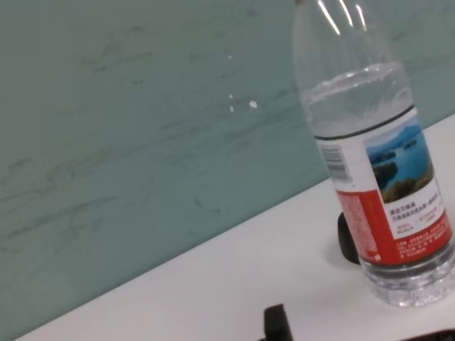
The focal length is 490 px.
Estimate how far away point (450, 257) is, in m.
0.31
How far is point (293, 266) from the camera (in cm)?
43.6
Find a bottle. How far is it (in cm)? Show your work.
Position in the image: (360, 110)
Opposite edges: (325, 162), (422, 134)
Apparent size = sqrt((422 - 325)**2 + (162 - 134)**2) = 101 px
Actual size ~ 5.8 cm
Depth = focal length * actual size / apparent size = 490 * 5.8 / 101 = 28.1 cm
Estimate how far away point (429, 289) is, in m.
0.31
